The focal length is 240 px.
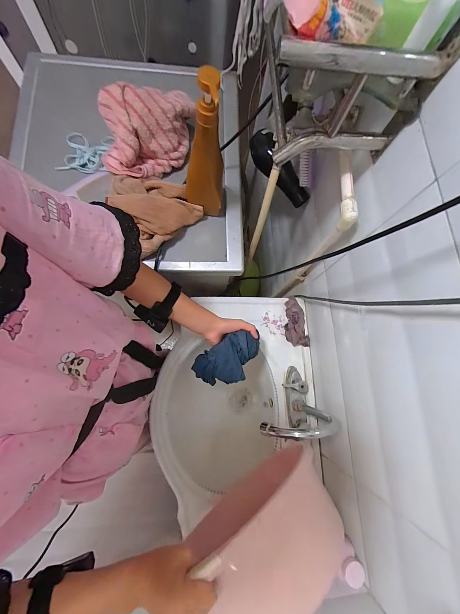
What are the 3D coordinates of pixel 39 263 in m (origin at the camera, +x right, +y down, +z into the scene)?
(-0.192, -0.044, 0.244)

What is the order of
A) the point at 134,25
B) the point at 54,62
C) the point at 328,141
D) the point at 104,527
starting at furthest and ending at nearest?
the point at 134,25
the point at 104,527
the point at 54,62
the point at 328,141

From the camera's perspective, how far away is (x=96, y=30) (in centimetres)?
83.0

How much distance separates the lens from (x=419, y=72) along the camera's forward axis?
0.30 meters

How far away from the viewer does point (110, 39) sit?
85.9 cm

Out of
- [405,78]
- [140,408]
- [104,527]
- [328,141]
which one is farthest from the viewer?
[104,527]

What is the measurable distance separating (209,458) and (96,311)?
20.92 inches

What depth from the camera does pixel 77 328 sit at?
0.28 m

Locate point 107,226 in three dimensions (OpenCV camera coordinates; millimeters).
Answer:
(-154, -102, 306)

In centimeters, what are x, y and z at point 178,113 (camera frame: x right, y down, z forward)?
(-11.9, -44.5, 55.9)

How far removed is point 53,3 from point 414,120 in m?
1.12

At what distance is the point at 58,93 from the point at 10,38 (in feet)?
1.30

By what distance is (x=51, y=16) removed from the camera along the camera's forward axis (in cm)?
76.9

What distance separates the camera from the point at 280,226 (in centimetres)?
100.2

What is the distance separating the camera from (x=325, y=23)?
10.49 inches

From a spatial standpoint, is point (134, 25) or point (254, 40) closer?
point (254, 40)

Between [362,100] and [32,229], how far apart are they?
53.9cm

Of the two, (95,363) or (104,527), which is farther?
(104,527)

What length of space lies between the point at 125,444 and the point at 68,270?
0.34m

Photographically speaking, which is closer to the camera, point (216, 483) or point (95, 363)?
point (95, 363)

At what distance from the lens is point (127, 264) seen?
1.089 ft

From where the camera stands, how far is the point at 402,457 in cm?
53.3

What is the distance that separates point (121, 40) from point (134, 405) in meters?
1.22
